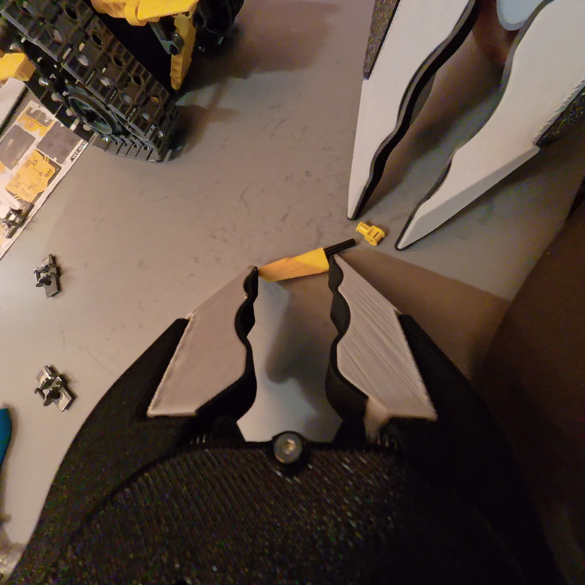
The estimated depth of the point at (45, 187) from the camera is 9.2 inches.
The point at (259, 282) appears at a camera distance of 6.3 inches.
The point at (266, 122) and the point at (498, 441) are 8.7 inches apart.
